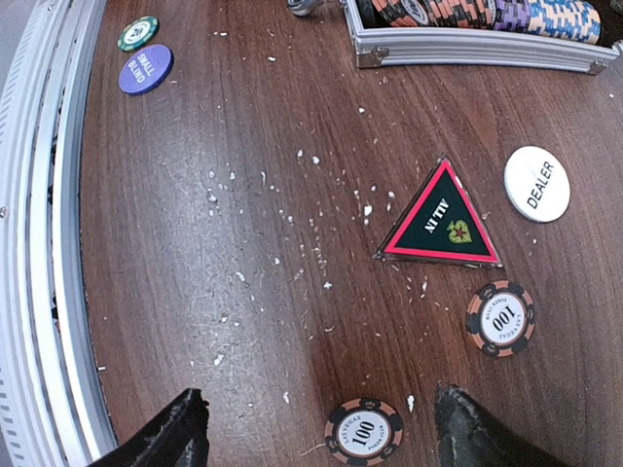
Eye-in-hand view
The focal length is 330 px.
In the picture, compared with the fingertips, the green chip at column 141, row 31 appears higher.
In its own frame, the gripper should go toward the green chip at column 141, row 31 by 15.0 cm to the left and 15.5 cm up.
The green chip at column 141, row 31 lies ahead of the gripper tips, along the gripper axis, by 20.3 cm.
